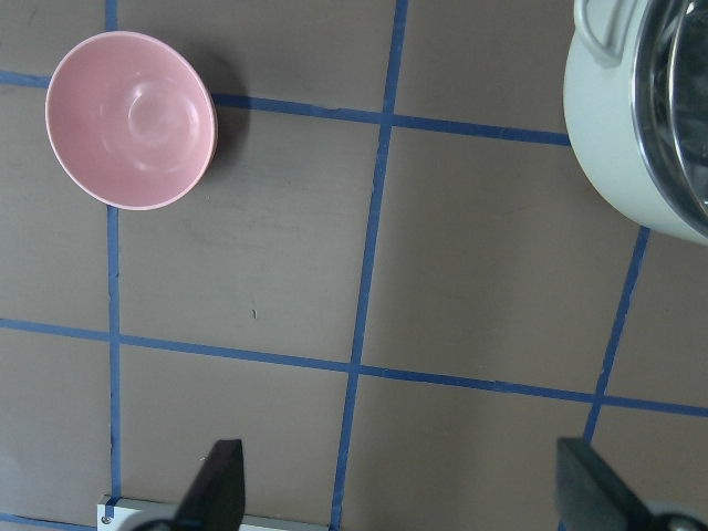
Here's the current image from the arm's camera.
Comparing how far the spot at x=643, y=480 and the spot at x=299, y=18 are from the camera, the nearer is the spot at x=299, y=18.
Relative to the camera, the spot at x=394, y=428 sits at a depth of 52.1 cm.
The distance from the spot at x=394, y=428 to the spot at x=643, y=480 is 26.0 cm.
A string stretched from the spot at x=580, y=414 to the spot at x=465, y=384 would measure 11.8 cm.
